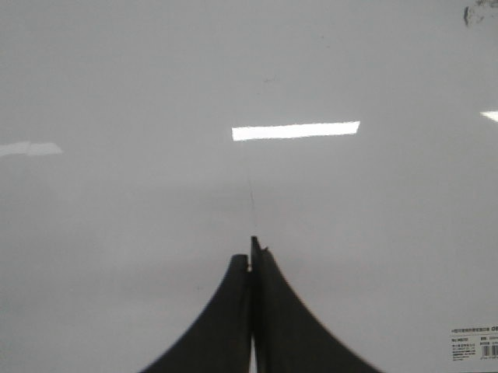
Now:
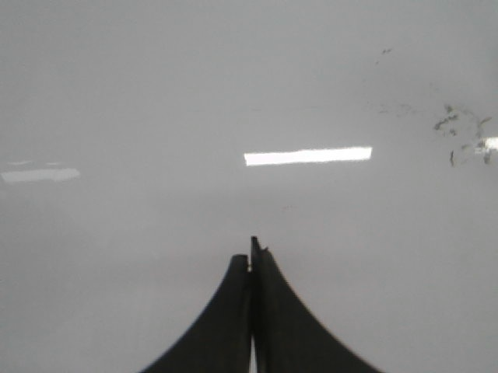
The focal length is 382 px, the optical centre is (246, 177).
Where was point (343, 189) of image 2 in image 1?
[337, 55]
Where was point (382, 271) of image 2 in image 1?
[381, 149]
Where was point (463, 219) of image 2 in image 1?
[477, 87]
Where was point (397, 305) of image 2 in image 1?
[397, 186]
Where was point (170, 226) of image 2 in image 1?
[130, 103]
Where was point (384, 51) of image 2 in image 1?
out of view
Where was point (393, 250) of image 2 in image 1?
[394, 124]
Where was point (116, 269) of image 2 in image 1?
[65, 155]
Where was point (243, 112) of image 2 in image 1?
out of view
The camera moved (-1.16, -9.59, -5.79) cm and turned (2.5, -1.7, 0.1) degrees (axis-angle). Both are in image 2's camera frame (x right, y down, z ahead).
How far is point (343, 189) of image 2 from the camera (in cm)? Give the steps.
Same point in image 1: (337, 55)
Lens distortion: small
With the camera's turn undone = (337, 55) rotated by (-2.5, 1.7, -0.1) degrees = (348, 72)
Disparity in y = 72 - 189 = -117 px
Pixels from centre = 72 - 177 = -105 px
Depth = (focal length * move down - pixels from centre * move ahead) / disparity = (382 * (-9.59) - (-105) * (-5.79)) / (-117) = (-3663.38 - 607.95) / (-117) = -4271.33 / (-117) = 36.5 cm
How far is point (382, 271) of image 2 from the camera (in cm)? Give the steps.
Same point in image 1: (381, 149)
Lens distortion: small
With the camera's turn undone = (381, 149) rotated by (-2.5, 1.7, -0.1) degrees = (394, 165)
Disparity in y = 165 - 271 = -106 px
Pixels from centre = 165 - 177 = -12 px
Depth = (focal length * move down - pixels from centre * move ahead) / disparity = (382 * (-9.59) - (-12) * (-5.79)) / (-106) = (-3663.38 - 69.48) / (-106) = -3732.86 / (-106) = 35.2 cm
